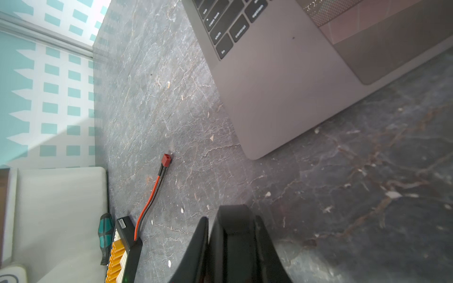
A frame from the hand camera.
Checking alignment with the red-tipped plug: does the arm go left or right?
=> left
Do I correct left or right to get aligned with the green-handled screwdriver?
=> left
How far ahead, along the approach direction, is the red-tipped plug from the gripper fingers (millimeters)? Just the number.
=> 105
